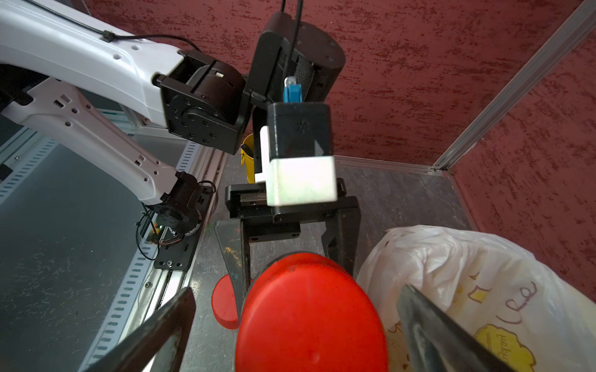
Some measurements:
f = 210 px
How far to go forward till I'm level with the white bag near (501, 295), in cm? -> Looks like 9.0cm.
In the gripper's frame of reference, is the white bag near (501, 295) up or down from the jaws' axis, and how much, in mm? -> Shift 115mm down.
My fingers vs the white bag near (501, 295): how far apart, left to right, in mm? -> About 223mm to the right, I think.
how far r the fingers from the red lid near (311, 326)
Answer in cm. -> Close to 1.3cm.
